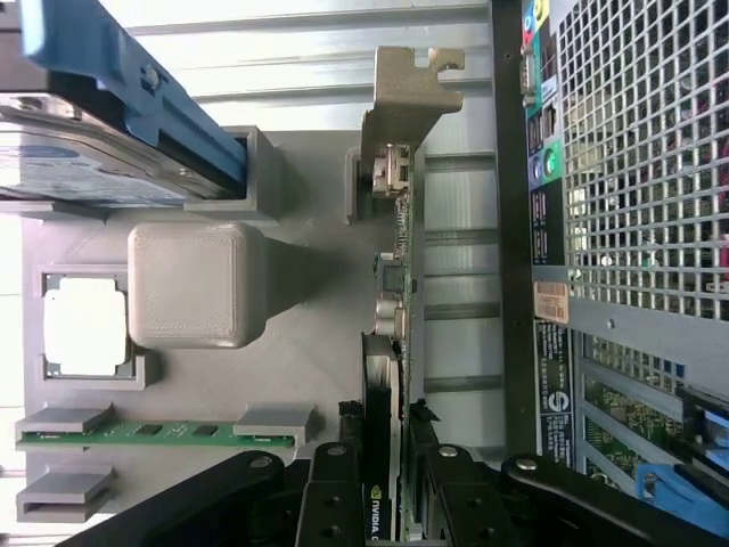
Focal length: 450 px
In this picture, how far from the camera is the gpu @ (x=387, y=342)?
I'd estimate 15.1 centimeters.
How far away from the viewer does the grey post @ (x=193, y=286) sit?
Depth: 9.8 centimeters.
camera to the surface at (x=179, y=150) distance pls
Depth: 13.8 centimeters.
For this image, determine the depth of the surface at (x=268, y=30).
Depth: 24.2 centimeters.
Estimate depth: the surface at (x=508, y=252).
Depth: 22.5 centimeters.
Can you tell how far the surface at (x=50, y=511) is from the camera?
I'd say 22.1 centimeters.
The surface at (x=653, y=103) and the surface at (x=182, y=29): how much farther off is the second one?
12.0 centimeters farther.
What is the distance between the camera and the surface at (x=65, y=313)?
Roughly 22.6 centimeters.
